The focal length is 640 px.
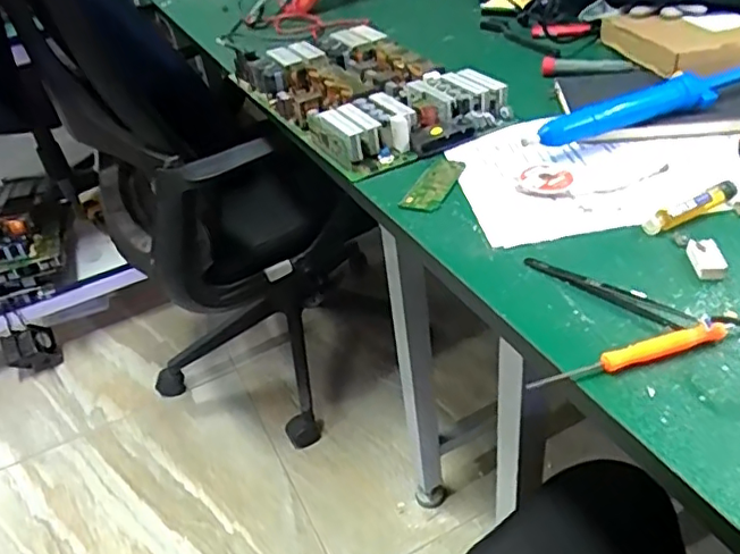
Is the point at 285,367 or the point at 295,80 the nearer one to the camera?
the point at 295,80

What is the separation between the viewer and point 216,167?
95.4 centimetres

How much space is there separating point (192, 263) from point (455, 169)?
0.606 metres

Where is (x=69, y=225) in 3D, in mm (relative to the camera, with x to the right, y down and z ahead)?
(-828, -142, 1759)

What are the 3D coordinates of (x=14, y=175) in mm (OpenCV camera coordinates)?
(-1396, -399, 2502)

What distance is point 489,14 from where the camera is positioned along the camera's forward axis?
3.274 ft

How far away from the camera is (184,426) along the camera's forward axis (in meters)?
1.433

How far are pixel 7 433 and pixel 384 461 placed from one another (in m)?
0.902

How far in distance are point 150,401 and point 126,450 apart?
12.9cm

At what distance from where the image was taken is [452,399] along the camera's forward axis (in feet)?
4.846

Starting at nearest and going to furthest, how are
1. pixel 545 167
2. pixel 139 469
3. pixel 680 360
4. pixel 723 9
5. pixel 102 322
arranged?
pixel 680 360 < pixel 545 167 < pixel 723 9 < pixel 139 469 < pixel 102 322

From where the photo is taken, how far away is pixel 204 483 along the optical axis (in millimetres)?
1284

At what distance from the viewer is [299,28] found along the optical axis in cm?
114.2

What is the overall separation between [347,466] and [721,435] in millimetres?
1015

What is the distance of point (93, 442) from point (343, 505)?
24.39 inches

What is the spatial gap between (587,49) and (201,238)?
0.644 meters

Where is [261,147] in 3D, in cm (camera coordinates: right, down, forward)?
(-16.6, -19.9, 97.7)

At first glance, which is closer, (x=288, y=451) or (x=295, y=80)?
(x=295, y=80)

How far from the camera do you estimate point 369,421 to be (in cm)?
133.4

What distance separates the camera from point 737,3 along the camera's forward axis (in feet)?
2.582

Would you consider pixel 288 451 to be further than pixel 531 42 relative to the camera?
Yes

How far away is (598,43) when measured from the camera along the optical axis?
33.98 inches

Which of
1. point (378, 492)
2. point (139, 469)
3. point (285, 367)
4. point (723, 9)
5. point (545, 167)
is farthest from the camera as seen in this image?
point (285, 367)
